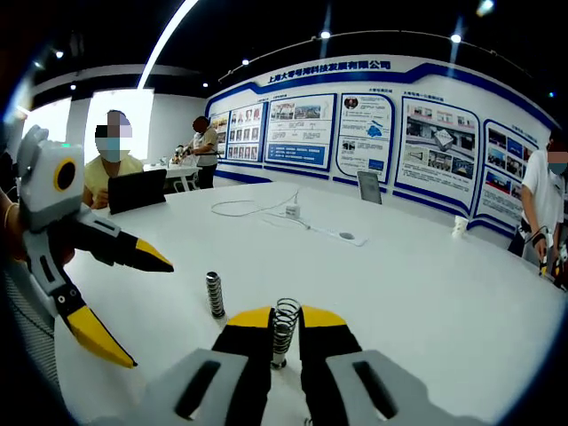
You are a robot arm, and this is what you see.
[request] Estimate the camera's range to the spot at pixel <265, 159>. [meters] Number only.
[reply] 2.98
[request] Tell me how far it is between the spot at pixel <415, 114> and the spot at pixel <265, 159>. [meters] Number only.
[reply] 2.34
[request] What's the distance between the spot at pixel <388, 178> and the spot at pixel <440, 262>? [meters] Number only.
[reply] 1.75
